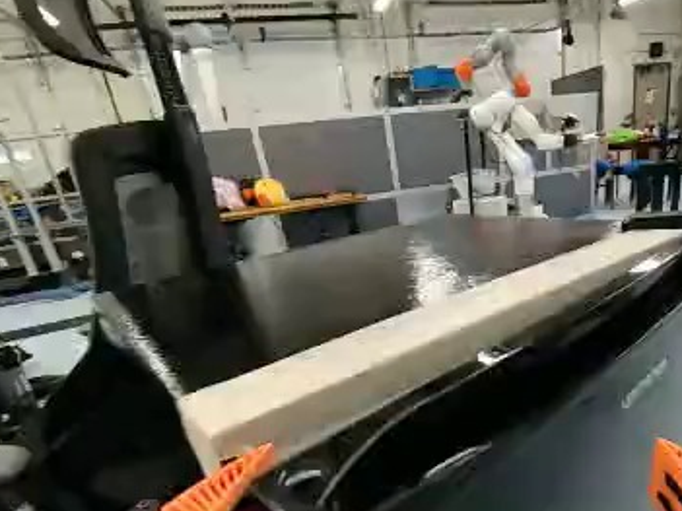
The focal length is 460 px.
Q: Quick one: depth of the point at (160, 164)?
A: ~75.0cm
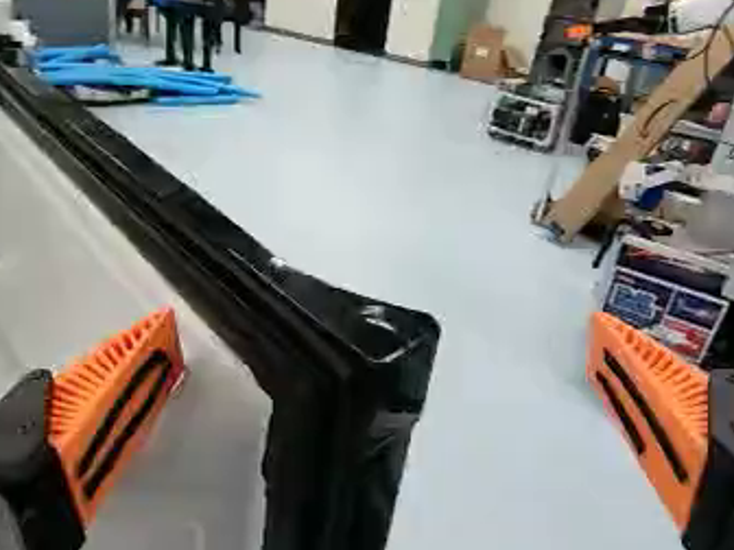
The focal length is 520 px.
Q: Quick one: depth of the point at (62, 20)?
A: ~322.6cm
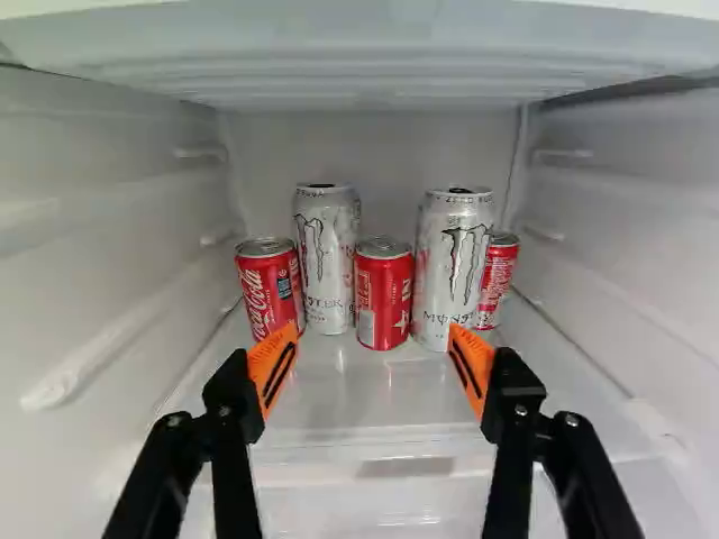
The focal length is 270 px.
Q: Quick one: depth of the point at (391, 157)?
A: ~33.7cm
